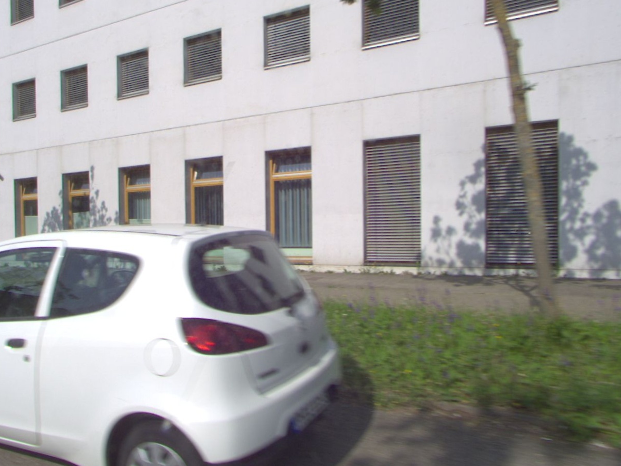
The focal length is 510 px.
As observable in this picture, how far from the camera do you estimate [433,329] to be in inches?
221

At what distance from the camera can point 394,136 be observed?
12314 millimetres

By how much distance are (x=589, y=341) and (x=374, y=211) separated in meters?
7.84

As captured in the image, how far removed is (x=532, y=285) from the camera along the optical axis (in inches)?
400

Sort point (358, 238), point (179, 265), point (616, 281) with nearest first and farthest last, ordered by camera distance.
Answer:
point (179, 265) < point (616, 281) < point (358, 238)

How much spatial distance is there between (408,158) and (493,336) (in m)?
8.04

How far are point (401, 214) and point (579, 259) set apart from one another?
379 centimetres

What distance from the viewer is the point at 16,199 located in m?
17.9

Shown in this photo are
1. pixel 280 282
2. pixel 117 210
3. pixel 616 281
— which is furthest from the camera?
pixel 117 210

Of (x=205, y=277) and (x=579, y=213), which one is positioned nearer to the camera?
(x=205, y=277)

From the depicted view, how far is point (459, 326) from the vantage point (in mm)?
5545

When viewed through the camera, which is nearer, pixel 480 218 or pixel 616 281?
pixel 616 281

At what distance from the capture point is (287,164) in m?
14.2

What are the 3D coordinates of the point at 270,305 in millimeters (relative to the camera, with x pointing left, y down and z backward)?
(247, 417, -3011)

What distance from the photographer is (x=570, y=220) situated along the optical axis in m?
11.0

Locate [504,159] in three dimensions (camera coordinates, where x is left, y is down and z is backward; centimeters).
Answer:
(-410, -152, -1160)

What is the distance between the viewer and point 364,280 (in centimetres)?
1125

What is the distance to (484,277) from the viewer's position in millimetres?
11442

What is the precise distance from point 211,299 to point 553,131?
10.9 m

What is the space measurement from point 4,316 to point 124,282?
57.9 inches

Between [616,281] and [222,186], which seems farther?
[222,186]

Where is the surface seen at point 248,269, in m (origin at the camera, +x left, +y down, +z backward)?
(0.38, 0.21, -3.07)

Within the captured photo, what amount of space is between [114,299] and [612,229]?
1065 cm
